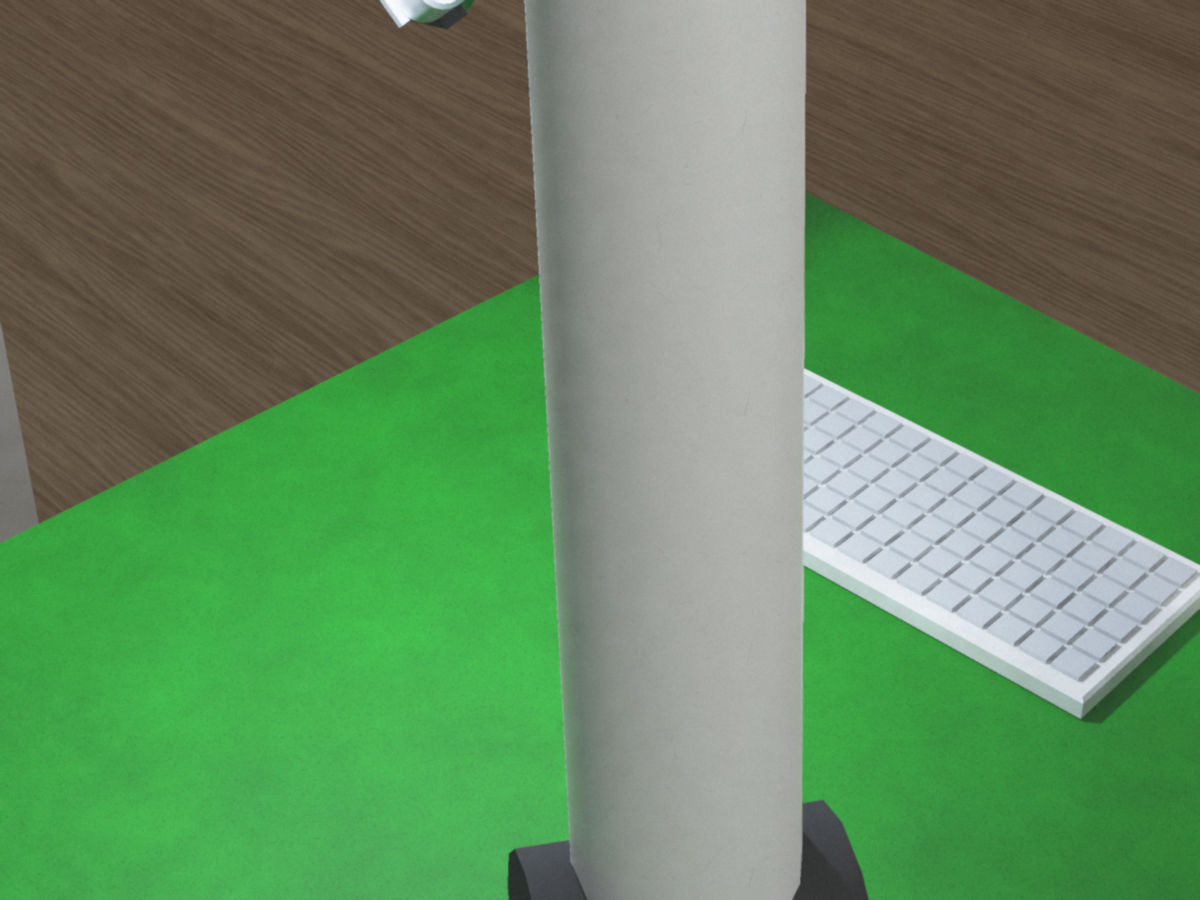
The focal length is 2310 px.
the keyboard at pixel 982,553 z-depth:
1.21 m
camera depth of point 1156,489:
1.28 m
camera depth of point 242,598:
1.21 m
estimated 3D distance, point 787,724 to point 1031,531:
0.54 m
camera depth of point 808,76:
3.64 m
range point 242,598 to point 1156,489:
0.50 m
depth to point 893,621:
1.19 m
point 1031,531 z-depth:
1.22 m
